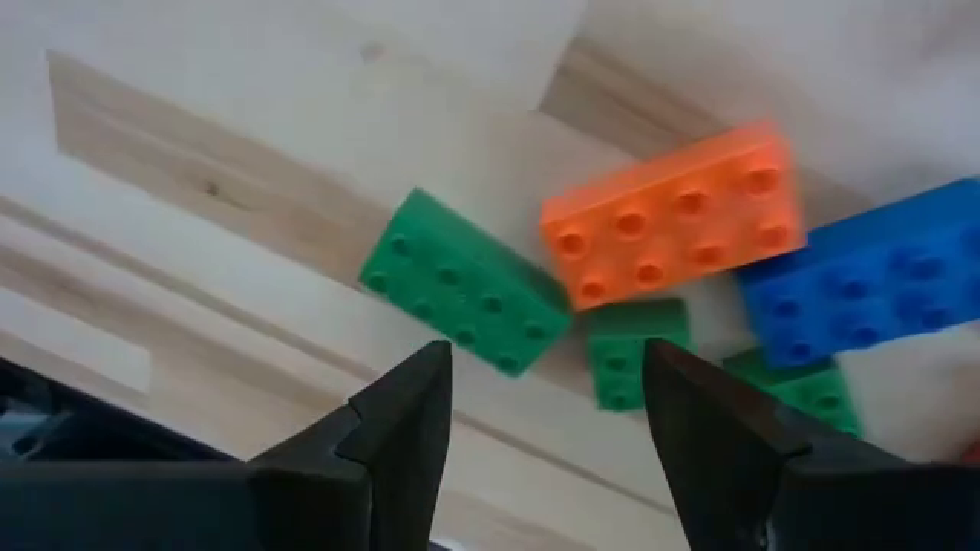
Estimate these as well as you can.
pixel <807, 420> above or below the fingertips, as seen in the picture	Below.
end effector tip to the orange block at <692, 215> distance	0.06 m.
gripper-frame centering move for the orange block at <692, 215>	Right: 0.04 m, then up: 0.03 m.
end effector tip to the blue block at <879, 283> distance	0.09 m.
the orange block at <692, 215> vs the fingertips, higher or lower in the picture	Higher.
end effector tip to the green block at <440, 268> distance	0.06 m.
